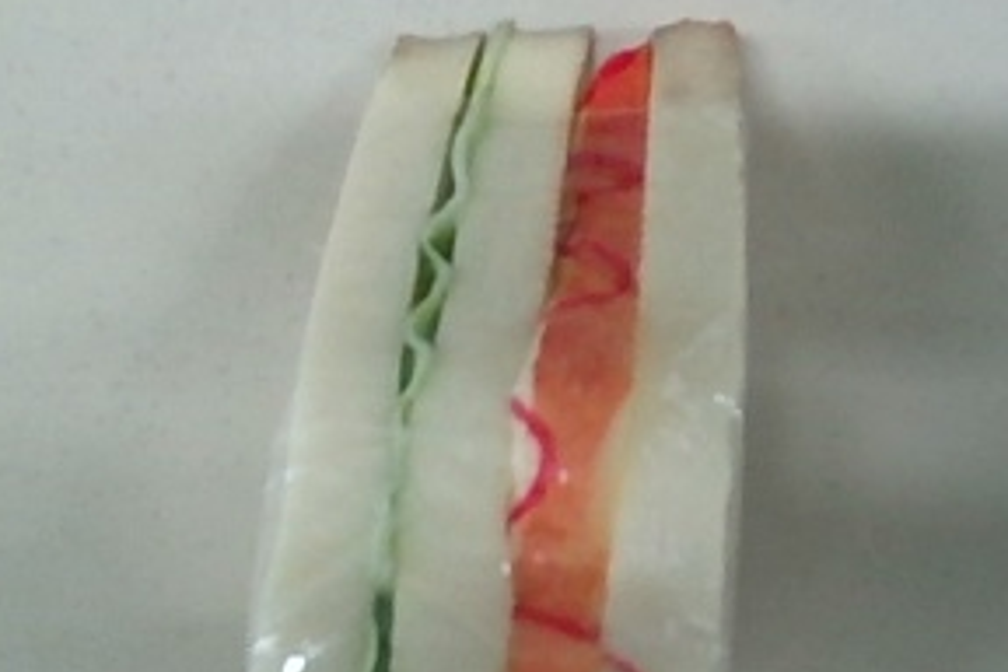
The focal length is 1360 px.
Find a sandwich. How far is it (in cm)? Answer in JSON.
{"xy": [505, 568], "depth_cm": 13.4}
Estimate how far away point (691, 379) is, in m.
0.14
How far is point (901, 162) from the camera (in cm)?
18.6
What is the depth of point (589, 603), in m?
0.13
